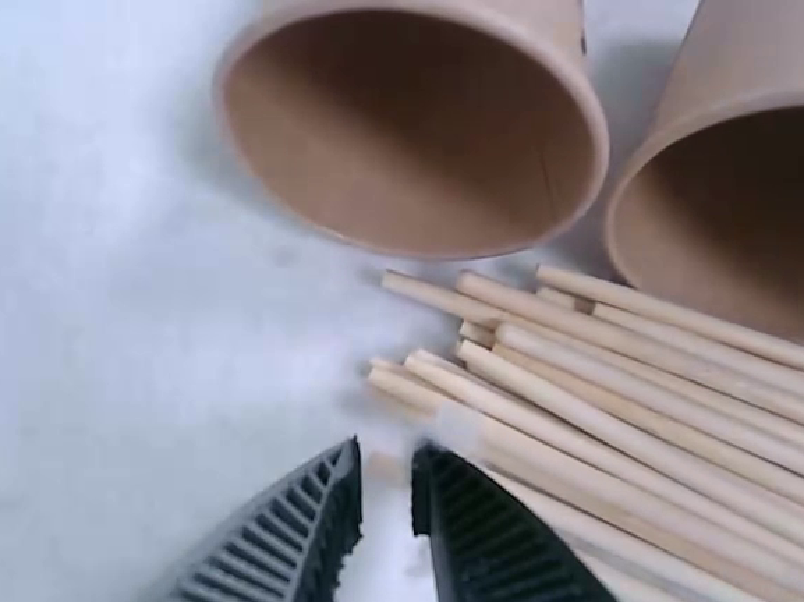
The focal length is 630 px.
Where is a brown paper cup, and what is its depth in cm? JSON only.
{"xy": [427, 128], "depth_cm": 16.3}
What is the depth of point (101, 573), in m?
0.137
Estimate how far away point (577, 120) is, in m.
0.111
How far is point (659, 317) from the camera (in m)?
0.145
